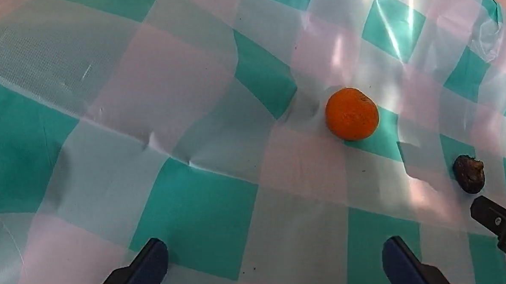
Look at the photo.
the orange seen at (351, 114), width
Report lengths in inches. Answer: approx. 1.6 inches
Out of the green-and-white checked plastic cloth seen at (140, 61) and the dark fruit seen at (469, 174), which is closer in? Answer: the green-and-white checked plastic cloth
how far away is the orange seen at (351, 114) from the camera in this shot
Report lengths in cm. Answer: approx. 17.8 centimetres
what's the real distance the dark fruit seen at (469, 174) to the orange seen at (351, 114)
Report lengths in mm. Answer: approx. 129 millimetres
